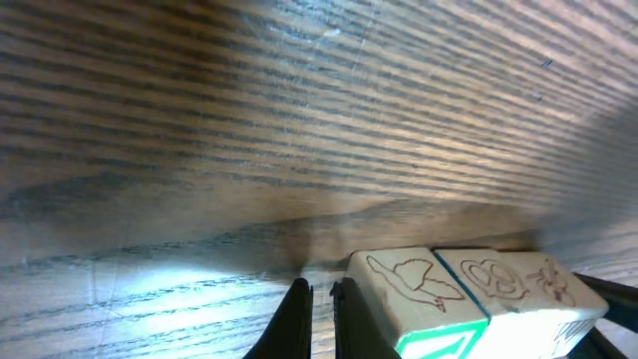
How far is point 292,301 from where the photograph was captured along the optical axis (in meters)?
0.076

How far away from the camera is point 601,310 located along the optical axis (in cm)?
11.3

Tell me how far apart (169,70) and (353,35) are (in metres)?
0.038

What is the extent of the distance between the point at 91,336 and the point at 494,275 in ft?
0.403

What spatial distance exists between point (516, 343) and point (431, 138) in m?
0.073

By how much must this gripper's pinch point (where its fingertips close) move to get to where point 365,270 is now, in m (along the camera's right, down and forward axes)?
(0.014, -0.007, 0.000)

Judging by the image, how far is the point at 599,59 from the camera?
3.68 inches

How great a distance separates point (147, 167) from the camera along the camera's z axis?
69 millimetres

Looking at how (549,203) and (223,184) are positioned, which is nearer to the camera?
(223,184)

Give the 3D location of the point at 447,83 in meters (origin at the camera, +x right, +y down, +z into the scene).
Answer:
(0.032, -0.024, 0.081)

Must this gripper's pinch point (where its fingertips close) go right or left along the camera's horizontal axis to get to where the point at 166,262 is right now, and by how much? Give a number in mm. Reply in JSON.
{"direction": "left", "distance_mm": 38}

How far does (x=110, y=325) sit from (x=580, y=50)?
0.492 feet

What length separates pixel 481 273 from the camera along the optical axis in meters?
0.107

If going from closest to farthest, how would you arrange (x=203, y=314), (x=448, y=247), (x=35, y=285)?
(x=35, y=285) → (x=203, y=314) → (x=448, y=247)

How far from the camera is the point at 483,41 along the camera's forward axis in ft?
0.258

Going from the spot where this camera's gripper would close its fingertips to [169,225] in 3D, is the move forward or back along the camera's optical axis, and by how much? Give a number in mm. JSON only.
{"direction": "back", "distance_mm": 18}

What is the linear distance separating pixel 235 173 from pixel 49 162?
3.6 cm

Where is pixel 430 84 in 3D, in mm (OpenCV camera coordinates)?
(27, -24, 80)

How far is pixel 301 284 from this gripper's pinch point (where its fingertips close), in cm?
1.1

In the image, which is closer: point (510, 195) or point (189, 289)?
point (189, 289)

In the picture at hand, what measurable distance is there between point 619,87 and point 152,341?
0.537 ft

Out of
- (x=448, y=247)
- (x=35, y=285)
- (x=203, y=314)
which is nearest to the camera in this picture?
(x=35, y=285)

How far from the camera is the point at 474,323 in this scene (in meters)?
0.087

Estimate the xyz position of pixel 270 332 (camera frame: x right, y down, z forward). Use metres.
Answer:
(-0.010, 0.030, 0.064)

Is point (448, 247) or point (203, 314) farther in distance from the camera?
point (448, 247)

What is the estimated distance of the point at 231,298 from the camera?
0.095m

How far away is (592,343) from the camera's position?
5.02 inches
